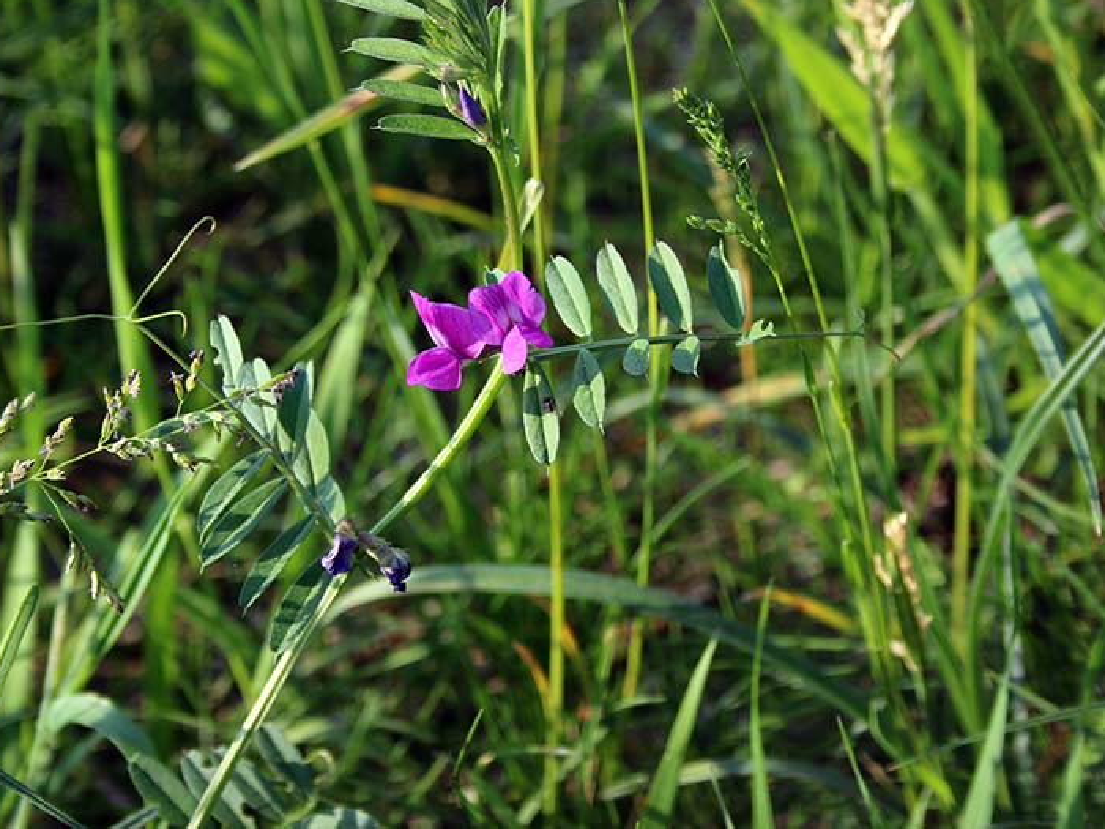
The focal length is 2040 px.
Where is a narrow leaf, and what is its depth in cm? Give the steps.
Position in the image: (1042, 342)
Edges: (1004, 226), (1102, 535)
Span in the image = √((1102 - 1004)² + (535 - 226)²) = 324 px
Actual span ≈ 8.3 cm
Depth = focal length · actual span / span in the image = 2040 · 8.3 / 324 = 52.3 cm
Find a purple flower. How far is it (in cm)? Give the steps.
Position in the image: (513, 319)
Edges: (505, 275), (524, 368)
Span in the image = √((524 - 505)² + (368 - 275)²) = 95 px
Actual span ≈ 1.9 cm
Depth = focal length · actual span / span in the image = 2040 · 1.9 / 95 = 40.8 cm
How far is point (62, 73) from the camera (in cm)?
71.6
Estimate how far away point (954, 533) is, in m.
0.589
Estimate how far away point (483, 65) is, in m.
0.408
